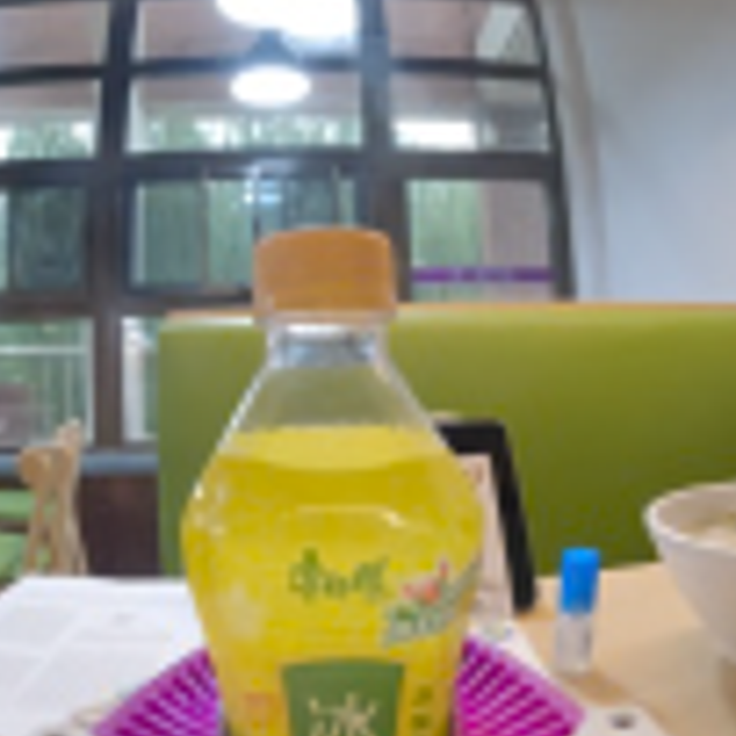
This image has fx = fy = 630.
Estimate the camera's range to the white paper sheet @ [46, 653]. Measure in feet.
1.3 feet
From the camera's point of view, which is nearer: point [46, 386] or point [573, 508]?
point [573, 508]
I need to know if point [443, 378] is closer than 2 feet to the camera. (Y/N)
N
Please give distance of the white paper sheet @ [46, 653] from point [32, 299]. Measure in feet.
9.2 feet
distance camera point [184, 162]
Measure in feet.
9.5 feet
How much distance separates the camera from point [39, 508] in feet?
4.9 feet
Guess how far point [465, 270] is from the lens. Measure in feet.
10.1 feet
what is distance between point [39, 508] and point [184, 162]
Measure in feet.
6.5 feet
